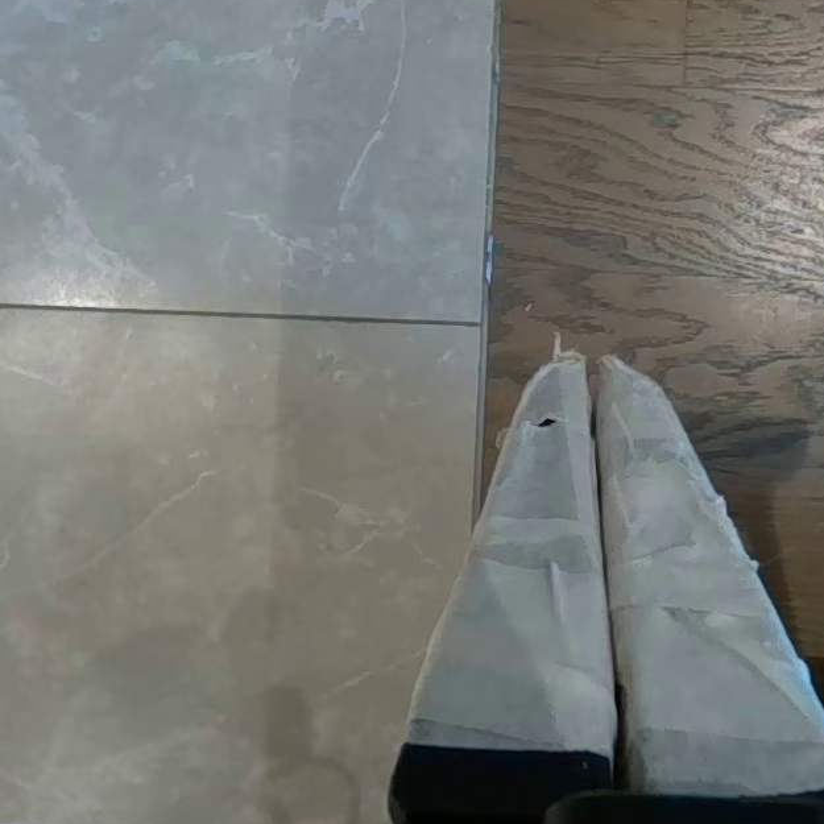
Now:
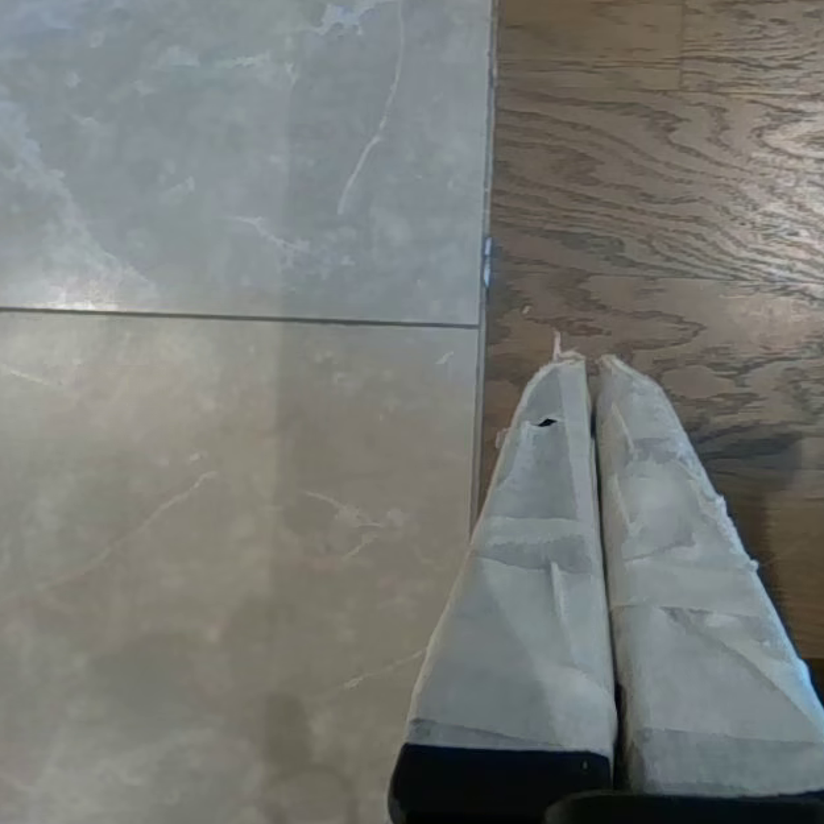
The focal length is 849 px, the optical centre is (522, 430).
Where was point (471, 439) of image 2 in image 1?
[472, 437]
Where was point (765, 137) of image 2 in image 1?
[769, 134]
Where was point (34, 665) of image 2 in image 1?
[34, 663]
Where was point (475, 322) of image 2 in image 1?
[477, 319]
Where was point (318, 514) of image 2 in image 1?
[319, 513]
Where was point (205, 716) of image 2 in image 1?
[205, 715]
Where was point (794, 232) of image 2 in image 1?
[798, 230]
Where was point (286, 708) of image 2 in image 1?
[287, 707]
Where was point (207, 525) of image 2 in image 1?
[207, 523]
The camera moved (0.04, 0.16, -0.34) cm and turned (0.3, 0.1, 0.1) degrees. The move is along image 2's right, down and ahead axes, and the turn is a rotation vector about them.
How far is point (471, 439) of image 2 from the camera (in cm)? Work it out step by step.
Match in image 1: (472, 437)
Lens distortion: small
Corrected for the turn = (472, 437) rotated by (-0.3, -0.1, -0.1) degrees = (471, 442)
Parallax in y = 442 - 439 = 3 px, too small to triangulate
Depth ≈ 58.5 cm
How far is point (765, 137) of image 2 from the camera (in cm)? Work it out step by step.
Match in image 1: (769, 134)
Lens distortion: small
Corrected for the turn = (769, 134) rotated by (-0.3, -0.1, -0.1) degrees = (766, 139)
Parallax in y = 139 - 137 = 2 px, too small to triangulate
Depth ≈ 57.8 cm
